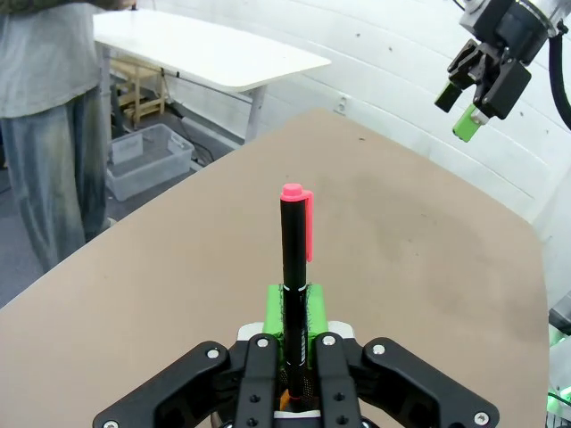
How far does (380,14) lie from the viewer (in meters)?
1.27

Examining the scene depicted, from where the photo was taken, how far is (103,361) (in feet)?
0.75

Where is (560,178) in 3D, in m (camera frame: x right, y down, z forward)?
(1.333, -0.192, 1.147)

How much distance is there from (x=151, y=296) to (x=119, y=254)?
2.57 inches

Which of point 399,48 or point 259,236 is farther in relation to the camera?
point 399,48

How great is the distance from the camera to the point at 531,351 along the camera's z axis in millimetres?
322

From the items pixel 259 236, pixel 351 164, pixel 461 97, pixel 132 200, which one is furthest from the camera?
pixel 132 200

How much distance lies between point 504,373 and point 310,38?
1.67 meters

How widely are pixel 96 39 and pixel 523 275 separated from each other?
1351 millimetres

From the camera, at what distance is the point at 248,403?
0.247 feet

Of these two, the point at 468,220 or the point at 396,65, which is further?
the point at 396,65

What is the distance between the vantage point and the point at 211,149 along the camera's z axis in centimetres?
197.3

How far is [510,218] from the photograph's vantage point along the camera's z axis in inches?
22.19

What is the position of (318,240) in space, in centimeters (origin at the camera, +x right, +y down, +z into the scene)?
(4.2, 2.7, 39.7)

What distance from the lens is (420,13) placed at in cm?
117.8

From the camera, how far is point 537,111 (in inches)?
43.04

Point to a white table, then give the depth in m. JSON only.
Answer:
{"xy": [206, 53], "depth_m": 0.867}

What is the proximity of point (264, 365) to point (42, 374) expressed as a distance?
0.817ft
